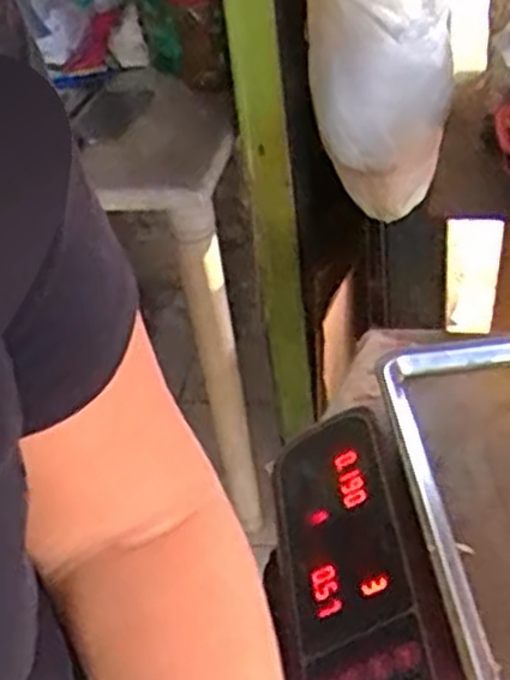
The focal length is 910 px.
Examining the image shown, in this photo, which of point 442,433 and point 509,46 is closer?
point 442,433

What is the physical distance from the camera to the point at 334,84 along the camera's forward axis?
1085 millimetres

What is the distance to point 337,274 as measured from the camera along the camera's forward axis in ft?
4.720

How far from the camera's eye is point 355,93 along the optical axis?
1.046 m

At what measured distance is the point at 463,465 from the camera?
1.816ft

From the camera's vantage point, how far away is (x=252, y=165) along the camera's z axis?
4.584 ft

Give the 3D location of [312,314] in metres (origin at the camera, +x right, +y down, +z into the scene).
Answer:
(0.097, -0.042, 1.495)

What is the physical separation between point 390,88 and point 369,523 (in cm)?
58.7

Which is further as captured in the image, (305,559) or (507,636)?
(305,559)

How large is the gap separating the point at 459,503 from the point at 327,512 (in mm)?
108

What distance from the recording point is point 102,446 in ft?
1.230

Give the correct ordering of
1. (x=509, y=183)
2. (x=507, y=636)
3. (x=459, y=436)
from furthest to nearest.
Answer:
(x=509, y=183), (x=459, y=436), (x=507, y=636)

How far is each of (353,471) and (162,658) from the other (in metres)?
0.279

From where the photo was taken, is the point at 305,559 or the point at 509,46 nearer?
the point at 305,559

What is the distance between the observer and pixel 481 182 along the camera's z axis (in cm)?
99.9

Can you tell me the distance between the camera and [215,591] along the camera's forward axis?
36.9 centimetres

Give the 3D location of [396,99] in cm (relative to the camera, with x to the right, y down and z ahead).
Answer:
(16.1, -27.0, 102.2)

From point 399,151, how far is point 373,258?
333 millimetres

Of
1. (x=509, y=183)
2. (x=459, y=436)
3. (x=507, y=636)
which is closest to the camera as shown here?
(x=507, y=636)

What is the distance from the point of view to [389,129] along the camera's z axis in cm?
103.9

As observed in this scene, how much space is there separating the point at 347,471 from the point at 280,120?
2.728 ft

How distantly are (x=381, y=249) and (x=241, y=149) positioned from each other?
0.254m

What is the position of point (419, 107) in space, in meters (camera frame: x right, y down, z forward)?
(0.188, -0.263, 1.027)
